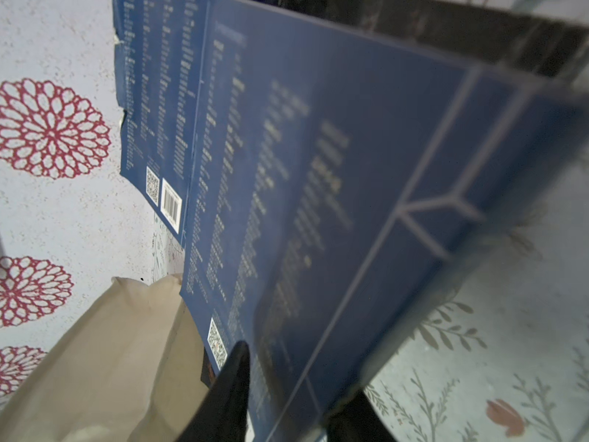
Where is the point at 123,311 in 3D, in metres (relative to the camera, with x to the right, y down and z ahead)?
(-0.221, 0.109, 0.313)

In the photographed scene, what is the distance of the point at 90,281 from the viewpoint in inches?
24.92

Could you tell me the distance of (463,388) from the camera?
113 mm

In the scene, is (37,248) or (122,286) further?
(37,248)

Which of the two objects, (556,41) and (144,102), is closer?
(556,41)

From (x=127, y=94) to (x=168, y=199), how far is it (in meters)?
0.096

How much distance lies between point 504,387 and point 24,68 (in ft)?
2.071

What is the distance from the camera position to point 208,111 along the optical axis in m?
0.119

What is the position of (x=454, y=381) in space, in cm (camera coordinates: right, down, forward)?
(7.2, 6.8, 11.6)

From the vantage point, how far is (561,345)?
89 millimetres

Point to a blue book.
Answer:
[317,192]

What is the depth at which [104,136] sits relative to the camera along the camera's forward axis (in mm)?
472

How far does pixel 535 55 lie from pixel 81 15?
1.831ft

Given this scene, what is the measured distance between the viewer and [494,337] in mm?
103

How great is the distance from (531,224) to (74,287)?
0.849m

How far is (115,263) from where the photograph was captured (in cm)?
64.6

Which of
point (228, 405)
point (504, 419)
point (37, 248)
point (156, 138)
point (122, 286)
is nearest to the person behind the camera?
point (228, 405)

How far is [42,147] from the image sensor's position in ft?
1.405
